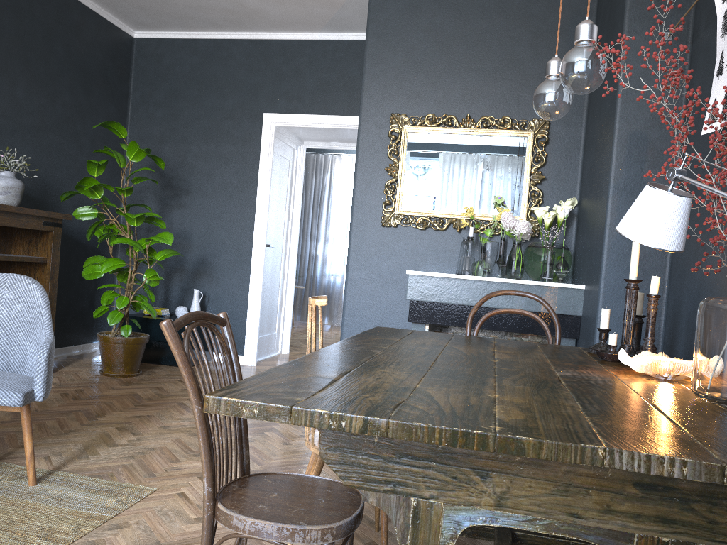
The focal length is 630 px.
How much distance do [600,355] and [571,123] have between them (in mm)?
2439

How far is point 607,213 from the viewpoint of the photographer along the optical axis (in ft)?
9.78

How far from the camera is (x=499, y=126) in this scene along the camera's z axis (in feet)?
13.5

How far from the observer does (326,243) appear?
33.7 feet

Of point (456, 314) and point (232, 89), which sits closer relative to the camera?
point (456, 314)

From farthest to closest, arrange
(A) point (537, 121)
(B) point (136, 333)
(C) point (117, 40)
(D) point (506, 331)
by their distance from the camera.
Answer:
(C) point (117, 40), (B) point (136, 333), (A) point (537, 121), (D) point (506, 331)

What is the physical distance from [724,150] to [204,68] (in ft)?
17.3

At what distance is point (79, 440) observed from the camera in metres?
3.09

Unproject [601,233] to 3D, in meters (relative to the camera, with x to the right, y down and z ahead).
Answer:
(1.16, -0.24, 3.07)

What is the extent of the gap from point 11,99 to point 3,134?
0.88ft

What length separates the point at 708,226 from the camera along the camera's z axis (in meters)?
2.44

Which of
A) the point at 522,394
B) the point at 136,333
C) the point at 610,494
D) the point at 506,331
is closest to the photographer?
the point at 610,494

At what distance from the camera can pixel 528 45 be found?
13.5 ft

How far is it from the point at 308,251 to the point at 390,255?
6.16m

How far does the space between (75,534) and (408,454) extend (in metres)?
1.47

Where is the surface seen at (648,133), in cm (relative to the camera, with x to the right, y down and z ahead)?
(133, -70, 294)

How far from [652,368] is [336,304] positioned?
873 centimetres

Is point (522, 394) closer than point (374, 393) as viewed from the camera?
No

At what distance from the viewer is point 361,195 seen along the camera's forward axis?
14.2ft

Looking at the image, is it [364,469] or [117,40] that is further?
[117,40]

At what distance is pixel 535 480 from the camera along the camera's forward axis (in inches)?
43.9

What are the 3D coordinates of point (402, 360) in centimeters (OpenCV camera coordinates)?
(10, 21, 167)

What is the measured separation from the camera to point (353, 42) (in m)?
5.51
